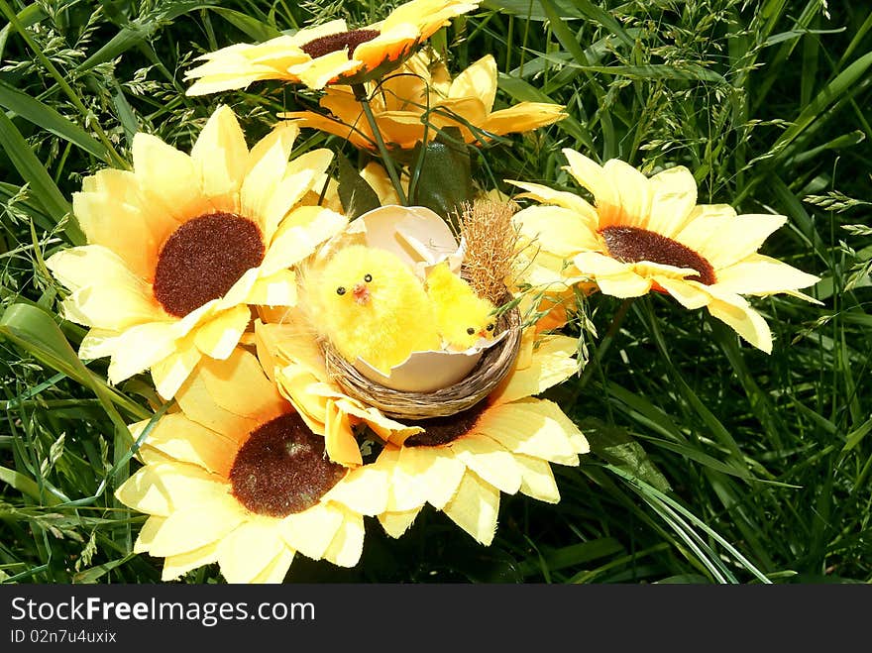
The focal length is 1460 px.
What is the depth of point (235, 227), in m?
0.459
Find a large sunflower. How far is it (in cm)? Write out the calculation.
Pixel: (660, 241)
Endpoints: (511, 181), (812, 300)
Size in pixels = √((812 - 511)² + (300 - 181)²) = 324 px
Physical size ≈ 10.2 cm
Depth = focal length · physical size / size in pixels = 1460 · 10.2 / 324 = 46.0 cm
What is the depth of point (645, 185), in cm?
48.0
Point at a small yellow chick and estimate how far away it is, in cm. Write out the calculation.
Pixel: (373, 307)
Endpoints: (324, 267), (437, 349)
Size in pixels = √((437 - 324)² + (349 - 267)²) = 140 px
Physical size ≈ 4.1 cm
Depth = focal length · physical size / size in pixels = 1460 · 4.1 / 140 = 42.8 cm
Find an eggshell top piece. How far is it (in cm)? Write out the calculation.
Pixel: (410, 236)
Endpoints: (358, 218), (462, 255)
Size in pixels = √((462 - 358)² + (255 - 218)²) = 110 px
Physical size ≈ 3.5 cm
Depth = focal length · physical size / size in pixels = 1460 · 3.5 / 110 = 46.5 cm
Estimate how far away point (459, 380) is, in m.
0.439
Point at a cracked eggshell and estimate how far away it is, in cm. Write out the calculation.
Pixel: (428, 369)
Endpoints: (369, 379), (505, 335)
Size in pixels = √((505 - 369)² + (379 - 335)²) = 143 px
Physical size ≈ 4.2 cm
Depth = focal length · physical size / size in pixels = 1460 · 4.2 / 143 = 42.9 cm
